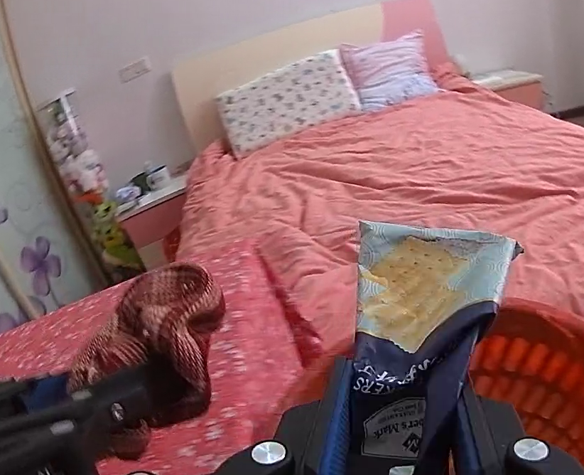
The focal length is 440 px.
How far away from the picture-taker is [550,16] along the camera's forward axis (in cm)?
215.5

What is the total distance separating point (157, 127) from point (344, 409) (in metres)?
2.367

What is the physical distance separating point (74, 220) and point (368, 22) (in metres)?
1.947

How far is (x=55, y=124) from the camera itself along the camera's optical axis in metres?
2.012

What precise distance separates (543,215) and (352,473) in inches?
34.13

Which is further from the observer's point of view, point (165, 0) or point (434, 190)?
point (165, 0)

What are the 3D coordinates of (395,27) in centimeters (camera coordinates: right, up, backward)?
(48.8, 111.3, -207.8)

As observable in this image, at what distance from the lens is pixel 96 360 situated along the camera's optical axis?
16.7 cm

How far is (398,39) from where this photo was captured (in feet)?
6.769

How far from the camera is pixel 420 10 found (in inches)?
81.58

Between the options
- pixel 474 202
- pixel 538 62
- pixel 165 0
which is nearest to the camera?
pixel 474 202

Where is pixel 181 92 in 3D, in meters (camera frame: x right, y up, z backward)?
(-0.592, 0.727, -2.120)

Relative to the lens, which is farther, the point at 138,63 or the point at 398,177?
the point at 138,63

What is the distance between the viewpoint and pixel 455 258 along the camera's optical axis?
0.385 feet

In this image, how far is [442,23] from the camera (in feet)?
7.100

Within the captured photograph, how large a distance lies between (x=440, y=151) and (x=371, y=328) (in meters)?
1.333

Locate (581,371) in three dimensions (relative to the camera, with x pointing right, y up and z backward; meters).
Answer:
(0.204, -0.097, -0.254)

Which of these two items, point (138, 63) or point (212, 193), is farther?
point (138, 63)

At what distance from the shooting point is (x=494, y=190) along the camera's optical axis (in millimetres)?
980

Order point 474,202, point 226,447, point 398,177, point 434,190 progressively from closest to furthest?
point 226,447, point 474,202, point 434,190, point 398,177

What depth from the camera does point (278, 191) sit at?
57.56 inches

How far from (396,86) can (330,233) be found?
4.122 ft

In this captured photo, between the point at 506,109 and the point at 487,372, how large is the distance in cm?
150.8
